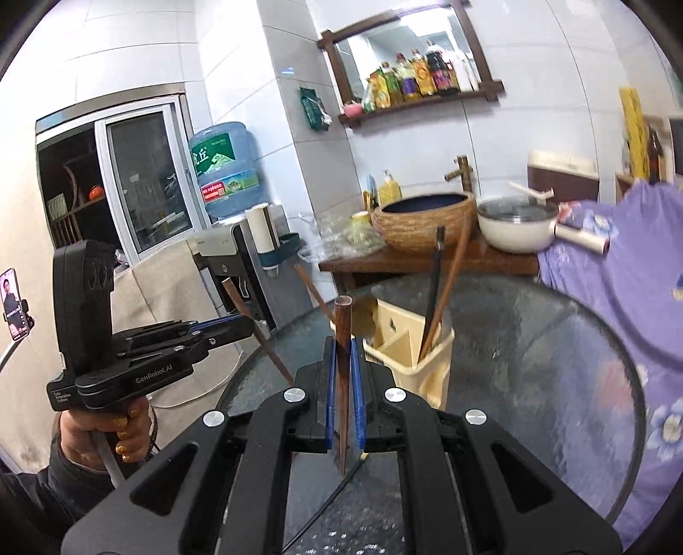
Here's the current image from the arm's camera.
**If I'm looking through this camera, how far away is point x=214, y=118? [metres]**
Maybe 1.067 metres.

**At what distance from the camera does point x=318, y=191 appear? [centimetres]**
103.9 centimetres.

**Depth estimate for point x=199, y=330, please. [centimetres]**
Roughly 17.4 centimetres.

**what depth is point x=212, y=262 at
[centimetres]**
I'd say 106.0 centimetres.

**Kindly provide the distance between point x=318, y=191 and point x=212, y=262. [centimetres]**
That's roughly 55.5 centimetres.

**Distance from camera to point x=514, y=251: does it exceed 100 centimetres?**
no

